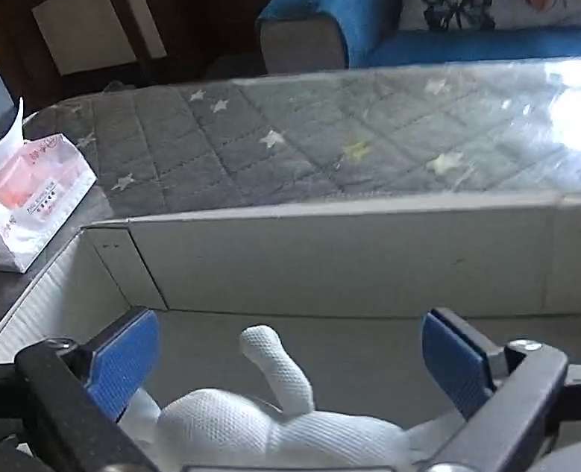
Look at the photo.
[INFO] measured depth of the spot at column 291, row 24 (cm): 117
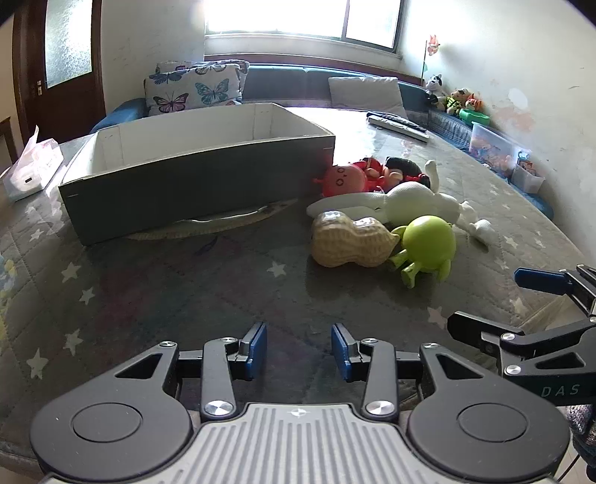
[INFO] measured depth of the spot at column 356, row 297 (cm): 21
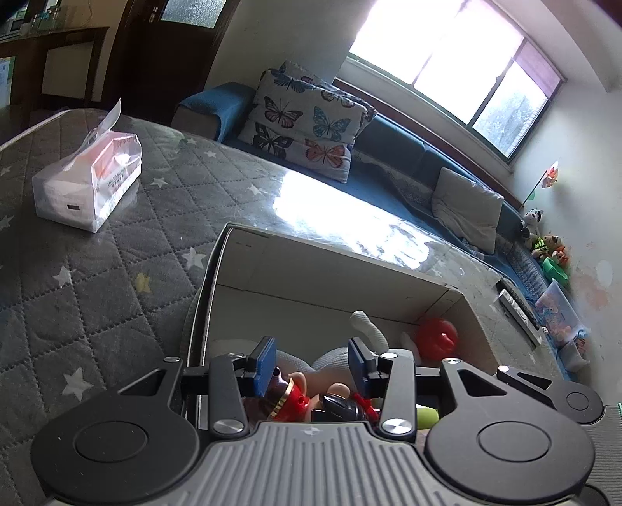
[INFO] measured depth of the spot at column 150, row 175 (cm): 32
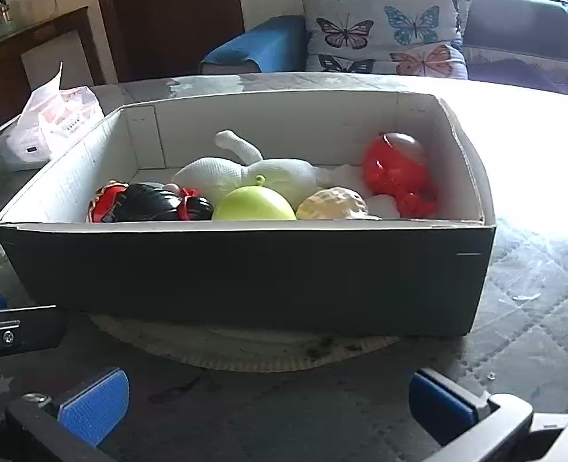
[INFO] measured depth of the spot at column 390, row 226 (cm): 18
